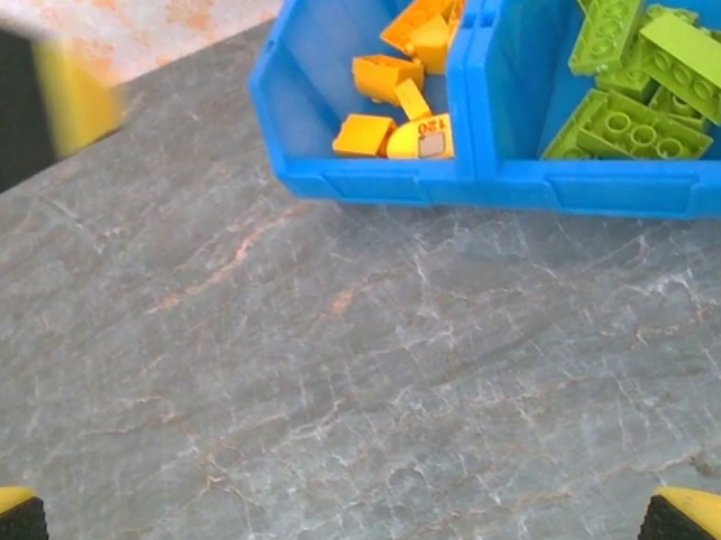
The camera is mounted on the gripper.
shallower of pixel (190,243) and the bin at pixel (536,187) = the bin at pixel (536,187)
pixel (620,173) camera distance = 32 cm
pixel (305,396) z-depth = 41 cm
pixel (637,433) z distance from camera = 32 cm
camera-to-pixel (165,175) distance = 59 cm
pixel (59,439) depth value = 49 cm
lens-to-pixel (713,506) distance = 8 cm
